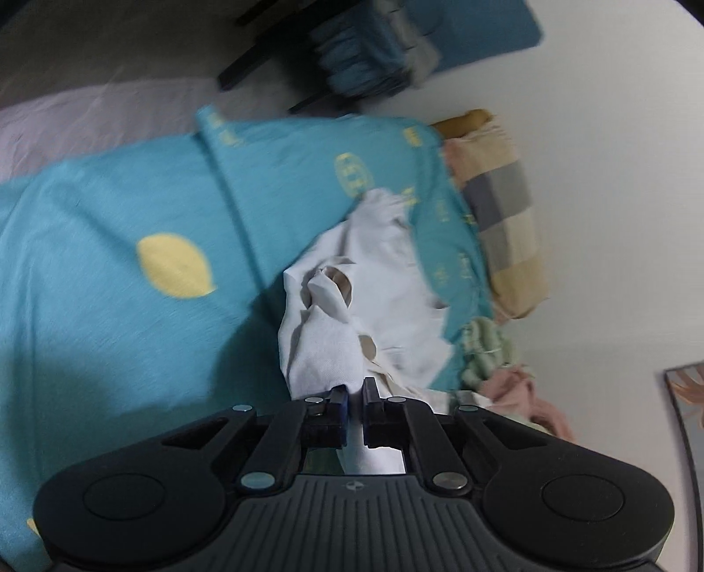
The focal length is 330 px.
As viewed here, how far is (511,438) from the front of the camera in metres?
0.078

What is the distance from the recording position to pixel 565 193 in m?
1.041

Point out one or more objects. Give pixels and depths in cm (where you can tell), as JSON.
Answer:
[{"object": "teal bedsheet", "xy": [110, 316], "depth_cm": 16.1}, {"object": "white garment", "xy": [347, 320]}, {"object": "checked pillow", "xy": [505, 220], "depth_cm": 97.9}]

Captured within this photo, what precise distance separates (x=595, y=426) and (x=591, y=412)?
0.234 ft

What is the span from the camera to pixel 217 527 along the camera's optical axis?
0.044 metres

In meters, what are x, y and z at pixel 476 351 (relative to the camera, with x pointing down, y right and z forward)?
(0.122, 0.328, 0.839)

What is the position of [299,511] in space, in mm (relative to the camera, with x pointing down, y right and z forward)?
(37, -10, 51)

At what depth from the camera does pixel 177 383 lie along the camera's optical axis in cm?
19.2

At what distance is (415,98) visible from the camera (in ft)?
3.629

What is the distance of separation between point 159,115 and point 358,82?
580mm

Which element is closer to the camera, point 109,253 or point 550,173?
point 109,253

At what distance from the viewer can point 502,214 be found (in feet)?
3.178

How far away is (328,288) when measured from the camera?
0.201 m

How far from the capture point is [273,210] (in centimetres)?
30.0

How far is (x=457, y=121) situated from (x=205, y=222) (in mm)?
1054

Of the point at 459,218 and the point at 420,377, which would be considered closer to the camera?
the point at 420,377

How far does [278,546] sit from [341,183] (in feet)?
1.368

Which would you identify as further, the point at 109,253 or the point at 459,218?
the point at 459,218
